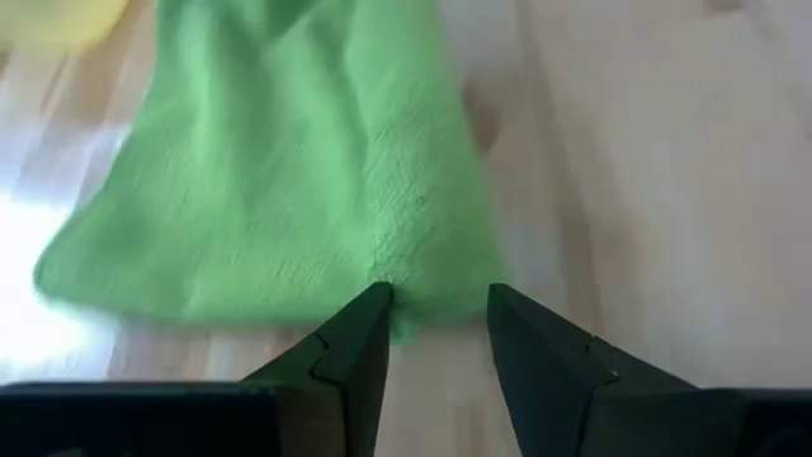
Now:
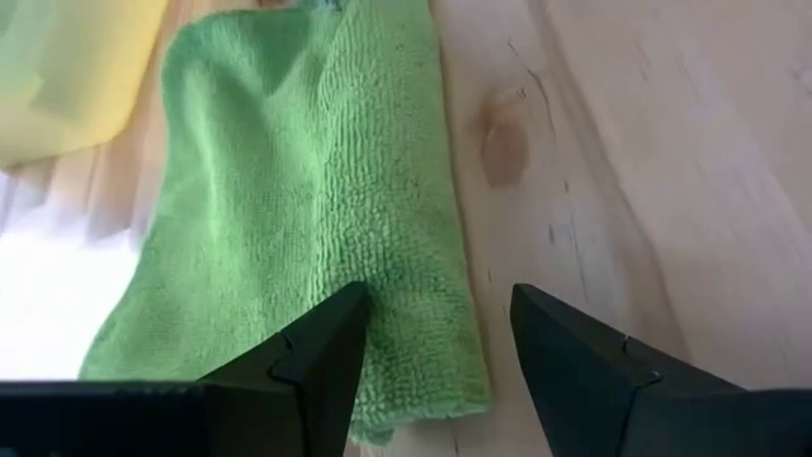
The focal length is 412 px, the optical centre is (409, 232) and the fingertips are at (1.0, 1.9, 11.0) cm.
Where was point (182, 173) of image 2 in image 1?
[167, 93]
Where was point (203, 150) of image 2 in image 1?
[193, 76]
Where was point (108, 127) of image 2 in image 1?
[86, 32]
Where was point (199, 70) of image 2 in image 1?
[202, 1]
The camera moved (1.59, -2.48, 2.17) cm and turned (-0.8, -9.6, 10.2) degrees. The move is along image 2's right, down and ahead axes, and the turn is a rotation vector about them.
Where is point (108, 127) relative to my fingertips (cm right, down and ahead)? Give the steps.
Same point in image 1: (86, 32)
Lens distortion: small
With the camera's turn undone = (86, 32) rotated by (0.8, 9.6, -10.2) degrees = (157, 96)
Disparity in x = 157 - 108 = 49 px
Pixels from centre = 157 - 409 = -252 px
Depth = (focal length · move right - pixels from centre · move ahead) / disparity = (412 · 1.59 - (-252) · 2.17) / 49 = (655.08 - (-546.84)) / 49 = 1201.92 / 49 = 24.5 cm
Right of the camera ≈ -18.2 cm
Down from the camera ≈ -6.3 cm
From the fingertips = (right, down, depth) - fingertips = (-18.2, -6.3, 24.5) - (1.0, 1.9, 11.0) = (-19.2, -8.2, 13.5) cm
If I closed now, would that point be between the fingertips? no
